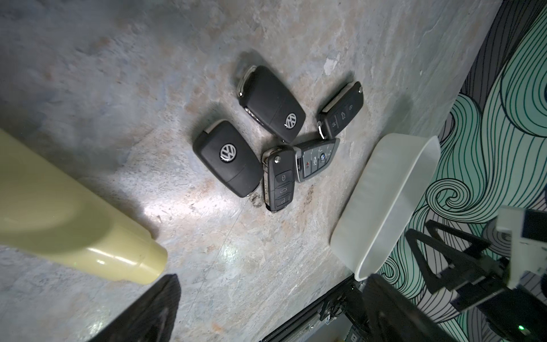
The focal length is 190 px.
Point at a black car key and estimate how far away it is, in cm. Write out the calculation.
Pixel: (266, 100)
Edges: (243, 76), (298, 131)
Span in pixels = sqrt((298 - 243)^2 + (131 - 76)^2) = 78 px
True span ≈ 6.4 cm
Distance = focal length * true span / span in pixels = 190 * 6.4 / 78 = 15.6 cm
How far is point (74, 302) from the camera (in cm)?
12.7
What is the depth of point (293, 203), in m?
0.239
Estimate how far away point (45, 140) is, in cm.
9.3
